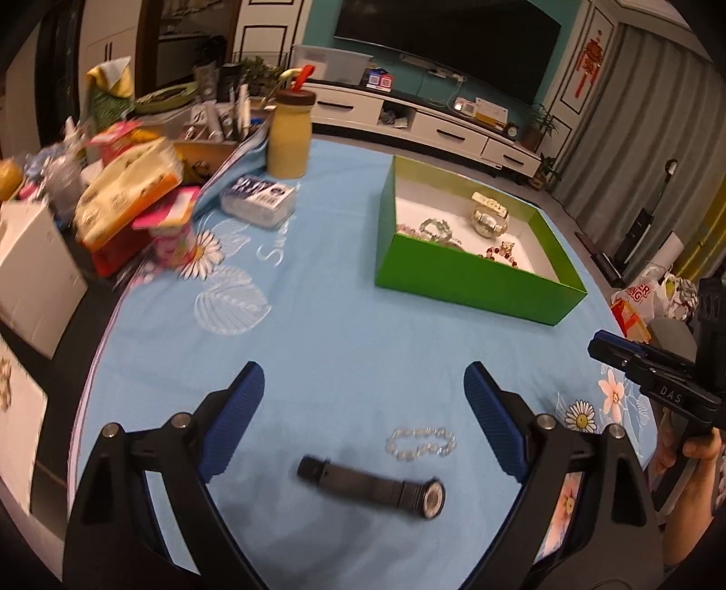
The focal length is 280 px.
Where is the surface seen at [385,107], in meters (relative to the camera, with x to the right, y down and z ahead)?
(0.152, -1.240, 1.630)

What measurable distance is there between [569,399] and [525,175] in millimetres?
2420

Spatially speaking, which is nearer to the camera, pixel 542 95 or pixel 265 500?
pixel 265 500

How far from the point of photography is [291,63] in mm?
1265

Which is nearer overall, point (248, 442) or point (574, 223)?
point (248, 442)

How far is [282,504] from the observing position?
14.3 centimetres

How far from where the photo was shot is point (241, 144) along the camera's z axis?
0.311m

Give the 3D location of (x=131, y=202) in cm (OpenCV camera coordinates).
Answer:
(-20.9, -7.7, 17.8)

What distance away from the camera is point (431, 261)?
262mm

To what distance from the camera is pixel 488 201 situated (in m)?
0.387

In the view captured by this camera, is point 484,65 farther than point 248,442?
Yes

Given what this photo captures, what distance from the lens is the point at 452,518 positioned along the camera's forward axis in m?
0.154

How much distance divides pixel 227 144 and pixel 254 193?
109mm

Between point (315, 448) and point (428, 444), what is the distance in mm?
90

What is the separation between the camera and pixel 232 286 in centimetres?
25.1

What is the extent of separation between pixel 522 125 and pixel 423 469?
265.9cm

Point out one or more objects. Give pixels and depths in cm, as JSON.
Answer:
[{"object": "green box", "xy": [472, 276], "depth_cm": 27.1}, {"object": "black watch", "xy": [376, 486], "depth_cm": 14.7}]

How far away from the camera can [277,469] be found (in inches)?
6.28
